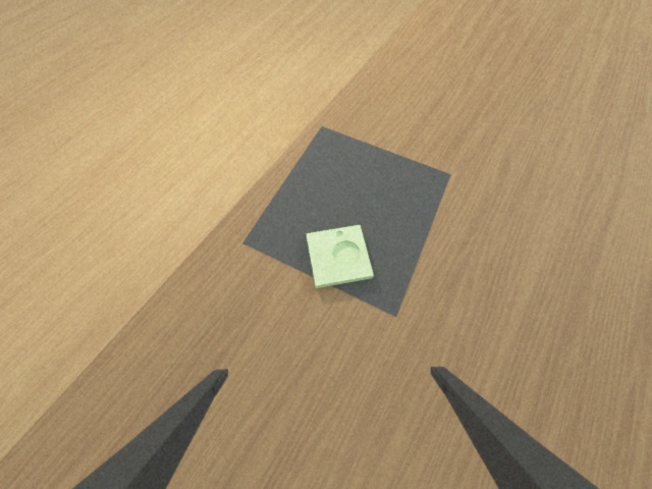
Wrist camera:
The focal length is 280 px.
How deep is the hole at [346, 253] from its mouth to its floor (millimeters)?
7

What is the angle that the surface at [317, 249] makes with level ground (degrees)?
0

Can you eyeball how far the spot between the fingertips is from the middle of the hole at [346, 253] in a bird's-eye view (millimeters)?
189

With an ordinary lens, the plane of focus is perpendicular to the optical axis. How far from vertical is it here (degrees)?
66

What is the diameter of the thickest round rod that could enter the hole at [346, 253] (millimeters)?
49

